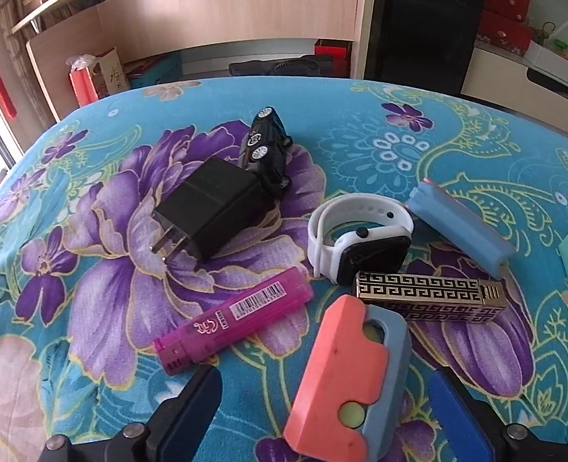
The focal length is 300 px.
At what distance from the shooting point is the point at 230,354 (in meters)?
0.13

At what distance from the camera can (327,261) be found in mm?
142

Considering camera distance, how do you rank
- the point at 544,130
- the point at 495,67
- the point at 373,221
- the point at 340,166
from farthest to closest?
the point at 495,67
the point at 544,130
the point at 340,166
the point at 373,221

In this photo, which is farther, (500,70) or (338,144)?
(500,70)

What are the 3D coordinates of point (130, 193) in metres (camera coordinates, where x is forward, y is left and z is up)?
(0.206, 0.115, 0.032)

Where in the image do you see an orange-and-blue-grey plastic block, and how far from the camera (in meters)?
(347, 381), 0.102 meters

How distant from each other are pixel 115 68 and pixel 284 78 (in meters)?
1.15

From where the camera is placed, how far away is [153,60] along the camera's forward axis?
122.3cm

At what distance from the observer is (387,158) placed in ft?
0.68

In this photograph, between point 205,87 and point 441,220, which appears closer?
point 441,220

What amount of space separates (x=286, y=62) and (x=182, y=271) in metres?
0.85

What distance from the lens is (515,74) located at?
0.85 m

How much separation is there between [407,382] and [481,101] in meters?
1.40

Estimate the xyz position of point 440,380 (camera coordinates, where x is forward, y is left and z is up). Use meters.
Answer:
(0.089, -0.056, -0.052)

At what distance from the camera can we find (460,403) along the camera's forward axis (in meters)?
0.07

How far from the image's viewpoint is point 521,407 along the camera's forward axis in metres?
0.10

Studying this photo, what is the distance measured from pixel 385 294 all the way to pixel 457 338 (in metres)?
0.05

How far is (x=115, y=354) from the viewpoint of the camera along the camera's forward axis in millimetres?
132
